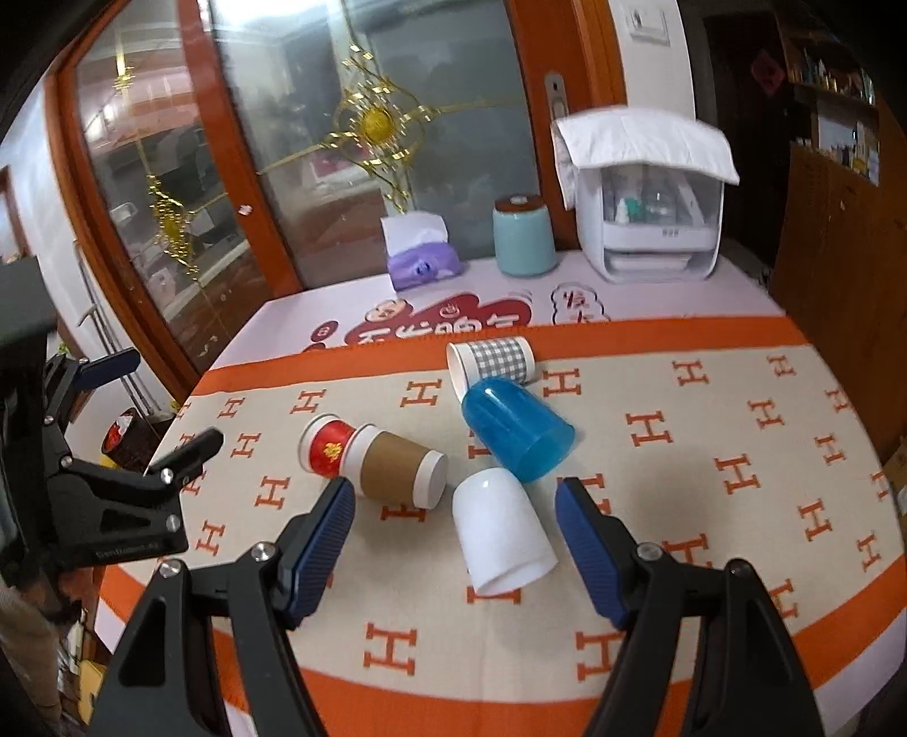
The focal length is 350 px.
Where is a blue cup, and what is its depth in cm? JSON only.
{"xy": [521, 431], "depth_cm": 29.1}
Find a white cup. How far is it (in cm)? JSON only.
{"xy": [502, 536], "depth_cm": 22.9}
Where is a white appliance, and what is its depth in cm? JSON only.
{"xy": [644, 177], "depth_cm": 41.1}
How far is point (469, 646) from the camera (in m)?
0.219
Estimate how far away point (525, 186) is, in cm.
60.5
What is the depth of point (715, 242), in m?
0.439
